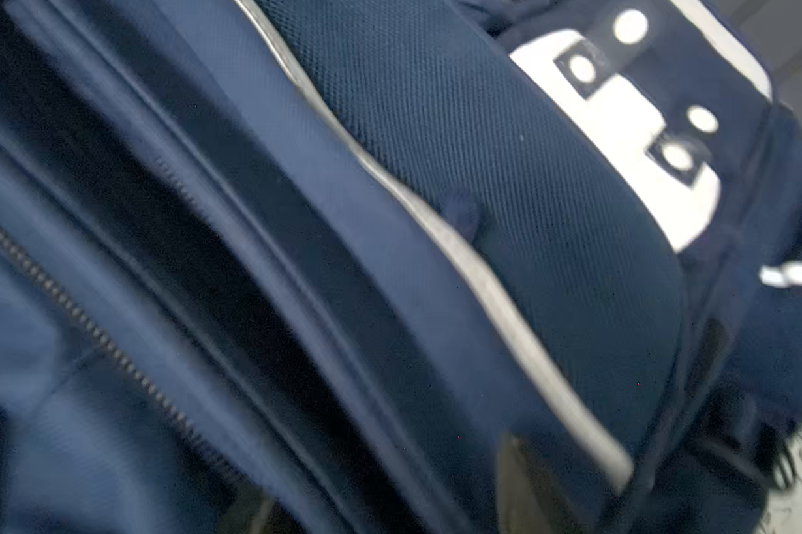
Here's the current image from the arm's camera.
Is the bag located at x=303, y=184 still farther away than 1 inch along the line the tool tip is pointing? Answer in JSON.
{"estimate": true}
Is the closest approach of the TCP's axis to the bag within 1 inch? Answer in JSON.
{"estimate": false}
